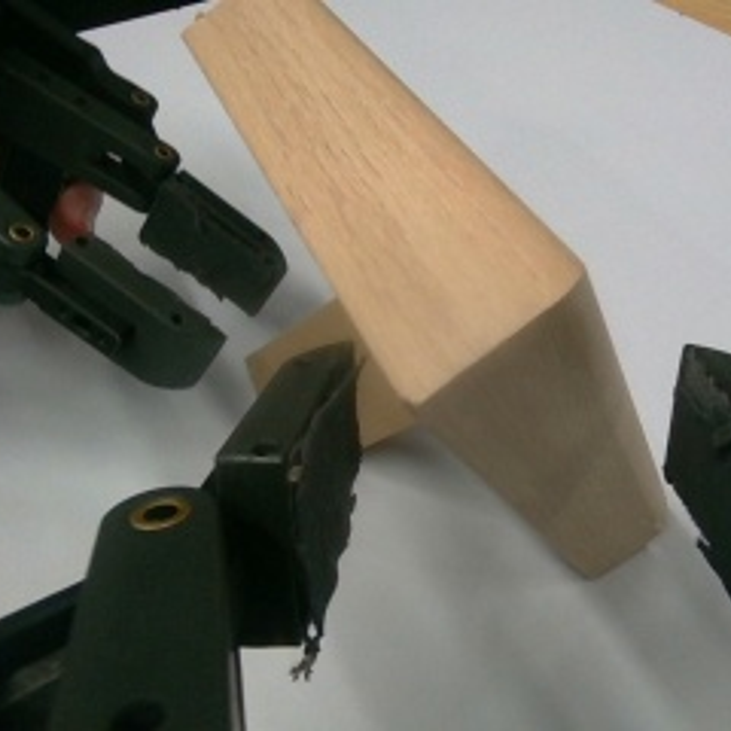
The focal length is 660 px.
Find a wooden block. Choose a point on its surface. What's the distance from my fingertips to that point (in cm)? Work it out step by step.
Where the fingertips would meet: at (502, 403), depth ~ 11.2 cm
Wooden block: at (461, 284), depth ~ 8.6 cm
Forward = object depth - fingertip depth = 8.6 - 11.2 = -2.6 cm
Right of the fingertips ~ -0.7 cm
Down from the fingertips ~ -1.7 cm
Straight-line distance = sqrt(forward**2 + right**2 + down**2) = sqrt((-2.6)**2 + (-0.7)**2 + (-1.7)**2) = 3.2 cm
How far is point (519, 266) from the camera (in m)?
0.08
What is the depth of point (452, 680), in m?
0.16
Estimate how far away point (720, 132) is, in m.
0.32
